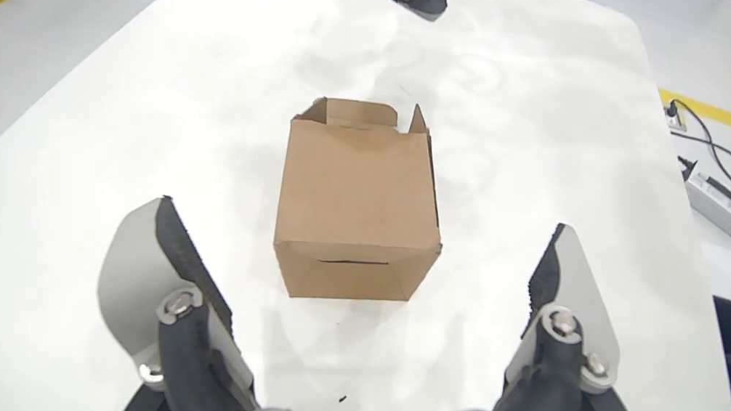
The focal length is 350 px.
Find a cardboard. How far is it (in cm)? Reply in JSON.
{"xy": [357, 226], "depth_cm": 17.0}
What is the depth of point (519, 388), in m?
0.073
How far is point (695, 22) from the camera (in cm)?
183.1
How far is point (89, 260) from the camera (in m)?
0.218
